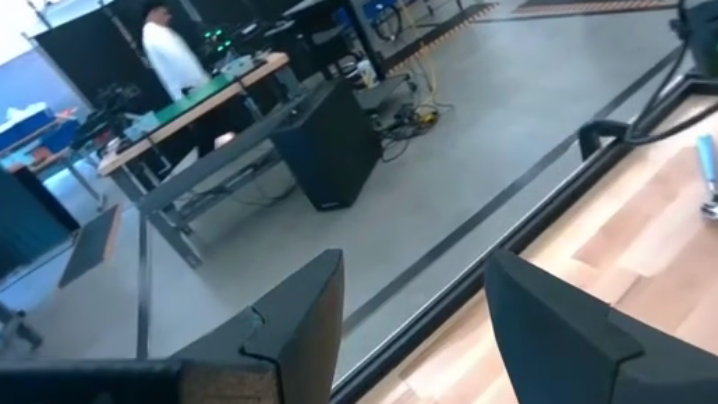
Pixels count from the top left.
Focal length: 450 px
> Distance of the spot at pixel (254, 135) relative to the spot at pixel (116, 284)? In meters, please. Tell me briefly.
Between the spot at pixel (116, 284) and the spot at pixel (254, 135), the distance is 1.732 m.
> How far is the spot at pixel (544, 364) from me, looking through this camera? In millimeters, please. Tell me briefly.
The estimated depth of the spot at pixel (544, 364) from the camera is 76 mm.
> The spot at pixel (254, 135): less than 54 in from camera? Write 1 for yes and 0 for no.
0
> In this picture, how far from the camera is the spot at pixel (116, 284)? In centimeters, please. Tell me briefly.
In camera coordinates, the spot at pixel (116, 284) has a depth of 355.3 cm.
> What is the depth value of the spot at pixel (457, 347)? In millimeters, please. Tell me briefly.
From where the picture was taken, the spot at pixel (457, 347) is about 485 mm away.
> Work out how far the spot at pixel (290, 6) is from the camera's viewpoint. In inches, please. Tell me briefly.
From the viewpoint of this photo, the spot at pixel (290, 6) is 130.5 in away.
